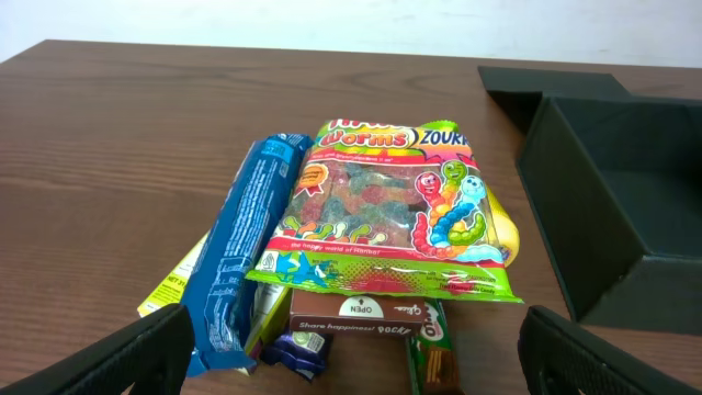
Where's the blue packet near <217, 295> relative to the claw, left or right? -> left
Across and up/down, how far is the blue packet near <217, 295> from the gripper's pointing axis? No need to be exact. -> 3 in to the left and 2 in down
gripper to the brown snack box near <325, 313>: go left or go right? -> left
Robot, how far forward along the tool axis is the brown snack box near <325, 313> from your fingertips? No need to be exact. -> 3 in
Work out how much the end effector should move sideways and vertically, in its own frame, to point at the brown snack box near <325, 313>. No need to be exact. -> 1 in to the left and 3 in down
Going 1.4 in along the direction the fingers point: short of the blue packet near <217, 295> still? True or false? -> true
